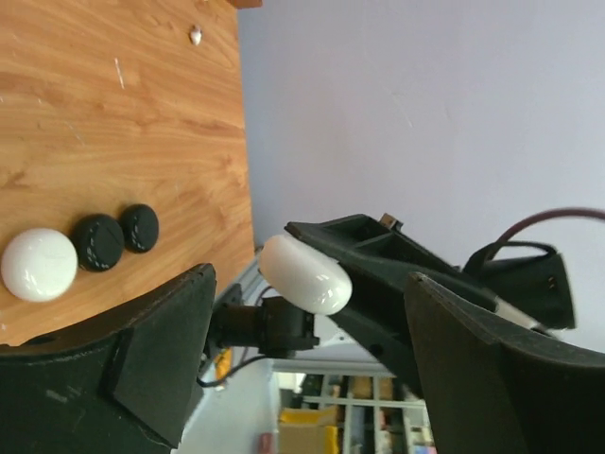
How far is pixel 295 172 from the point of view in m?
0.823

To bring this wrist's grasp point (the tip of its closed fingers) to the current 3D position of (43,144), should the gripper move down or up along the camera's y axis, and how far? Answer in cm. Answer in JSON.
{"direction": "up", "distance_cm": 8.0}

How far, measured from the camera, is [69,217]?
0.939 ft

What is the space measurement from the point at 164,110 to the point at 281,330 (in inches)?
12.54

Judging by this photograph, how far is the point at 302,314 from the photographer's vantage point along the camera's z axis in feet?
1.705

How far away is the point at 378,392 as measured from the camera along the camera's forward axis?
2.387 m

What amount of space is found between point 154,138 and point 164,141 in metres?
0.018

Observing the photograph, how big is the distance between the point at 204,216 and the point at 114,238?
22.5 centimetres

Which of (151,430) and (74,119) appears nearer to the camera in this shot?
(151,430)

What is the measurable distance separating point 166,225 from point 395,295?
297 mm

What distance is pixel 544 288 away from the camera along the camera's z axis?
0.839 ft

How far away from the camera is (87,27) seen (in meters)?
0.307

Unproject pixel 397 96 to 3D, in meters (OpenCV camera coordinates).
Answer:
(0.183, -0.275, 0.754)

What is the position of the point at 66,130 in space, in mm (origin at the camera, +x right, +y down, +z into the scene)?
(-188, -78, 284)

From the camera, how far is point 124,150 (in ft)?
1.160

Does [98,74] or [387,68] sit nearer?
[98,74]

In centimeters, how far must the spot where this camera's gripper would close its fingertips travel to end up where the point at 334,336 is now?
40.1

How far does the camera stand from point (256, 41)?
2.537ft

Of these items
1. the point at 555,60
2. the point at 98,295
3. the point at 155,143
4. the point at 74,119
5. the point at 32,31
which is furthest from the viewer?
the point at 555,60

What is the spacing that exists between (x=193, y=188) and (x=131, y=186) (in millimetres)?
136

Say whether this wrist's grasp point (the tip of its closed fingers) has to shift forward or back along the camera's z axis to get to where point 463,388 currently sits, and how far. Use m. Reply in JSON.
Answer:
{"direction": "back", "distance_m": 0.060}

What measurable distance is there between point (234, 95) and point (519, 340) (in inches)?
26.22

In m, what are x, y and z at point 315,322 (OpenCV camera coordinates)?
(0.010, 0.130, 0.525)

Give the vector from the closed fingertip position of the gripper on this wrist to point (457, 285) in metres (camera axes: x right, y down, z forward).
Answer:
(0.082, 0.011, 0.051)

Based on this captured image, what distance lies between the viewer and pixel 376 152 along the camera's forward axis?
0.786 metres

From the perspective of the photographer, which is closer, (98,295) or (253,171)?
(98,295)

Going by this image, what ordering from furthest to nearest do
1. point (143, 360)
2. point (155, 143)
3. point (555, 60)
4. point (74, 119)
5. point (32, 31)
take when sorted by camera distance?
point (555, 60), point (155, 143), point (74, 119), point (32, 31), point (143, 360)
